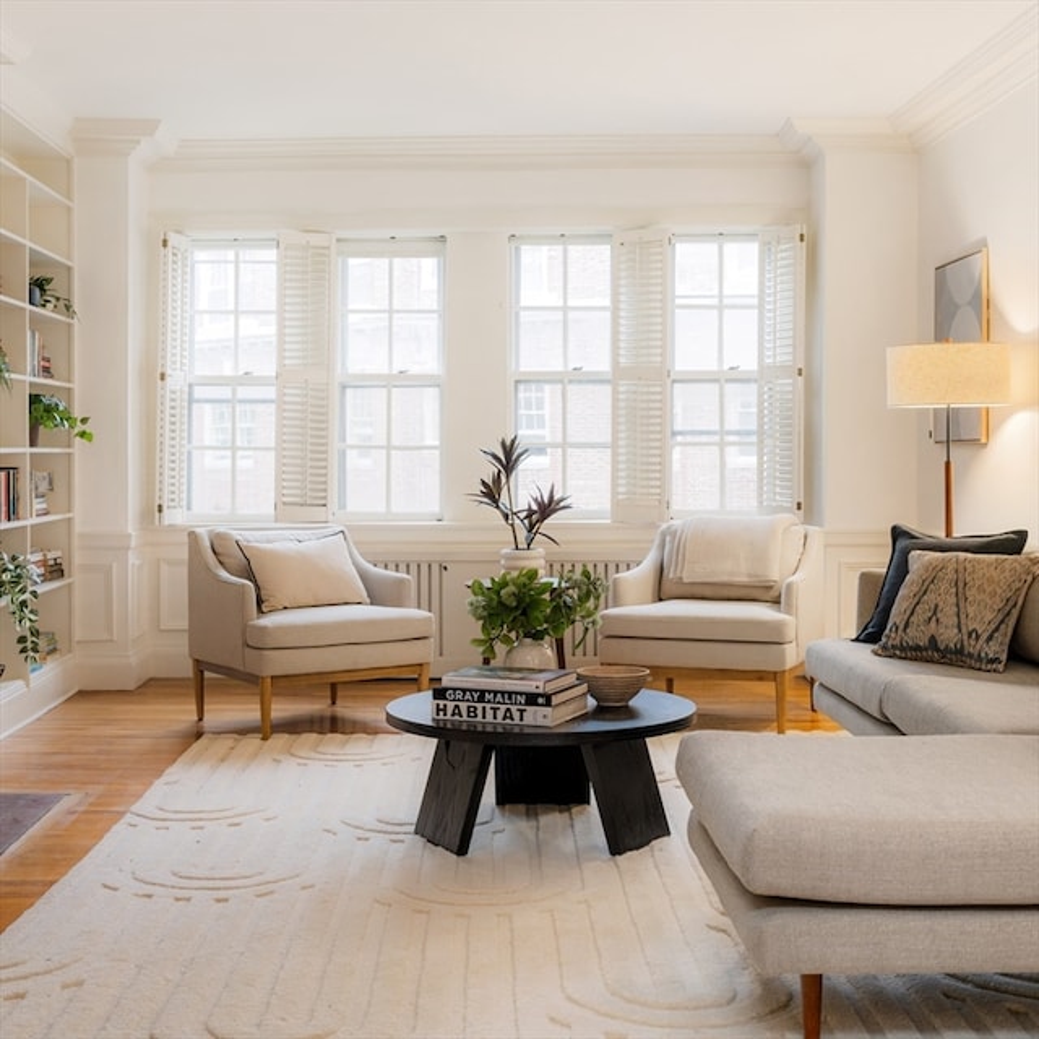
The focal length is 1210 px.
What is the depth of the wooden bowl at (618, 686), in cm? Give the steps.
Opposite edges: (577, 673), (650, 673)
True span ≈ 21.3 cm
Span in pixels = 650 - 577 = 73 px
Distance from the camera = focal length · true span / span in pixels = 1210 · 21.3 / 73 = 353.1 cm
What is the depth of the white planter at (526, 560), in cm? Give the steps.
Opposite edges: (500, 561), (546, 561)
True span ≈ 21.4 cm
Span in pixels = 546 - 500 = 46 px
Distance from the camera = focal length · true span / span in pixels = 1210 · 21.4 / 46 = 562.9 cm
